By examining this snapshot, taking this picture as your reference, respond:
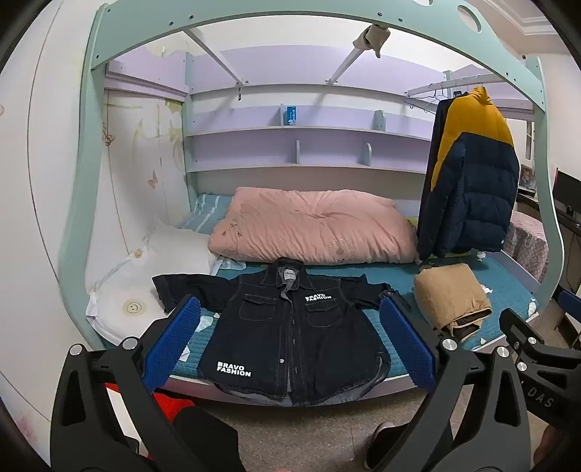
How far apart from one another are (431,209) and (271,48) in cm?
130.2

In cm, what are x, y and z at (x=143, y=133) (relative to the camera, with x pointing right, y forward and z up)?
(-69.7, 80.6, 47.7)

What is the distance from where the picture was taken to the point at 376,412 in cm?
67.0

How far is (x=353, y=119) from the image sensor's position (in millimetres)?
1264

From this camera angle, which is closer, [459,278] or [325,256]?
[459,278]

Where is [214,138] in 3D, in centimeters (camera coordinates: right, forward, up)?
(-49.7, 128.6, 61.6)

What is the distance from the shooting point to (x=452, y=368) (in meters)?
0.052

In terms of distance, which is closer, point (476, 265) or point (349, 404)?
point (349, 404)

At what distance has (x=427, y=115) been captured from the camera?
1246mm

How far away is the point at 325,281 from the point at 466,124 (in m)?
0.872

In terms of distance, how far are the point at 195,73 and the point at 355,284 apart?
154.6 cm

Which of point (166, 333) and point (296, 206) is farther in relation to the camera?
point (296, 206)

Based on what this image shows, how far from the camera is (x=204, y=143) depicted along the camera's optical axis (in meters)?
1.296

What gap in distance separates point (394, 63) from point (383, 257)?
51.95 inches

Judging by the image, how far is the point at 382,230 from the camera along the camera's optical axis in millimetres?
928

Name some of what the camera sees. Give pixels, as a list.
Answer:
- teal bed (508, 291)

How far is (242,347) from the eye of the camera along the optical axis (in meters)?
0.573

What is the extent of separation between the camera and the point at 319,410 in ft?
2.344
